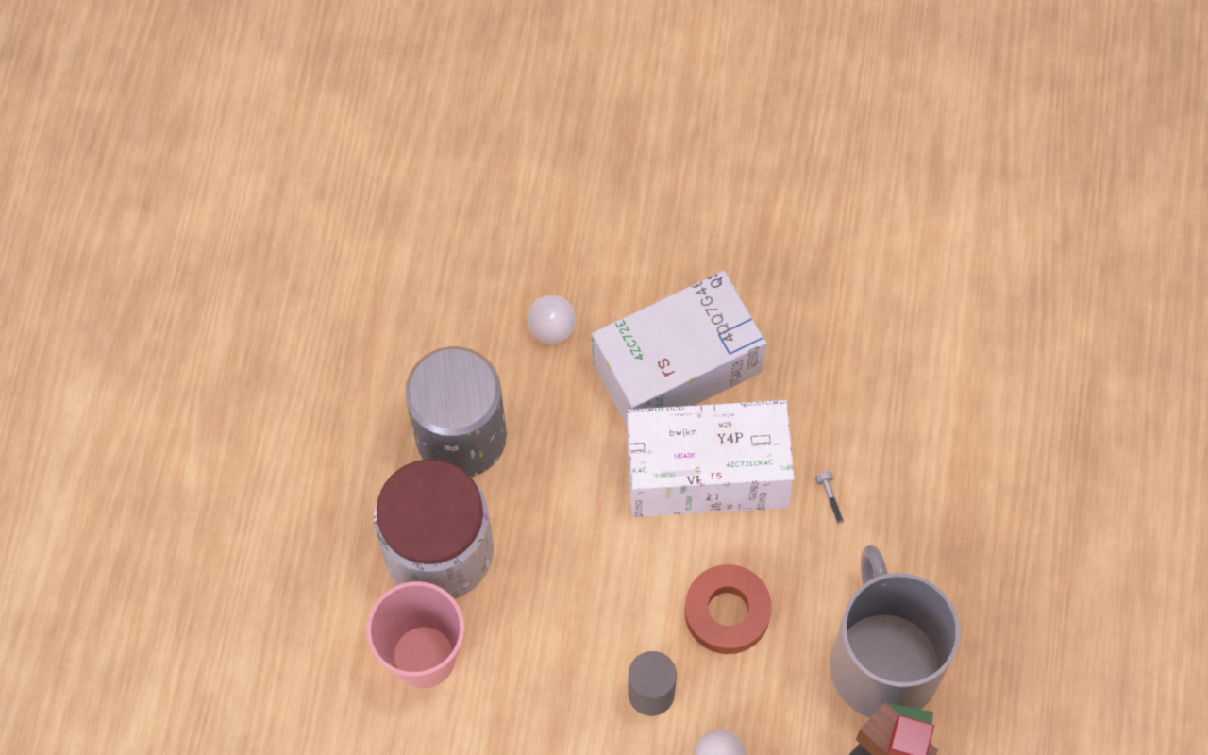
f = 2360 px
- is the surface at (38, 413) further away than 4 metres from cam
= no
- How far away does the box near (679, 348) sit from the point where this was shot, in m?
= 1.88
- Has the cup near (416, 633) got more than 4 metres of space between it and the camera?
= no
- What's the z-distance of the surface at (399, 558) from the camera, in m?
= 1.79
- Tell me how far into the scene the bolt near (825, 481) sits, measured from the camera. (Unit: m)
= 1.90
- Checking: how far is the surface at (421, 529) from my camera right now, in m?
= 1.78
- Say the depth of the surface at (428, 597). (Unit: m)
= 1.81
